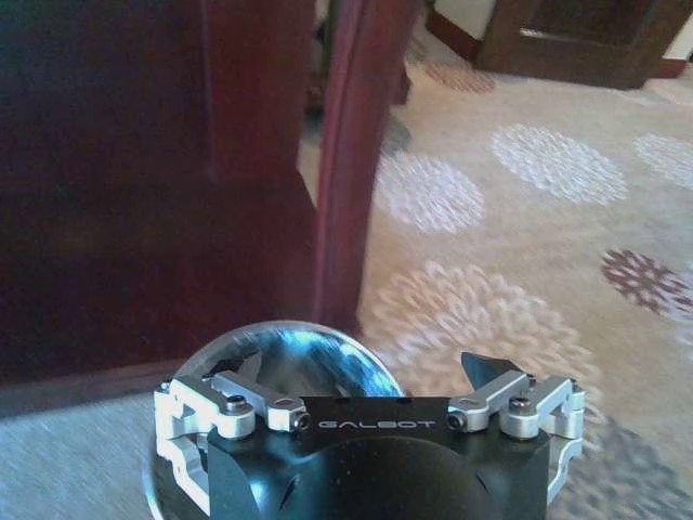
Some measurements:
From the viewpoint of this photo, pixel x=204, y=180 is 0.80 m away.
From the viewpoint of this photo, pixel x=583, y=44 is 1.58 m away.
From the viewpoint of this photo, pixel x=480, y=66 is 1.62 m away.
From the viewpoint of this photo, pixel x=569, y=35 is 1.57 m away.
